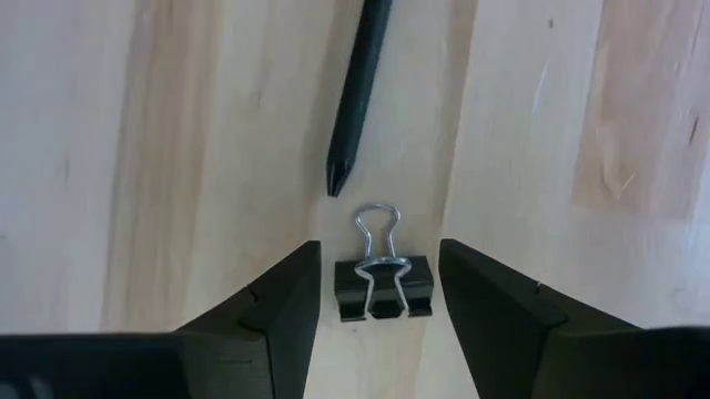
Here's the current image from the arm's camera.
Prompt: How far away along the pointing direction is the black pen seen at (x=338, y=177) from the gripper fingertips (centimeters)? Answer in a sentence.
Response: The fingertips would draw even with the black pen seen at (x=338, y=177) after a forward move of 2.4 cm.

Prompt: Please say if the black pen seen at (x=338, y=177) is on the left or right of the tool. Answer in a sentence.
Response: To reach the black pen seen at (x=338, y=177), the hand has to go left.

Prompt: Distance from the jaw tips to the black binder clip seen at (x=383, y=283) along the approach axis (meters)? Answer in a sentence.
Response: Along the tool axis, the black binder clip seen at (x=383, y=283) sits beyond the tool tip by 0.010 m.

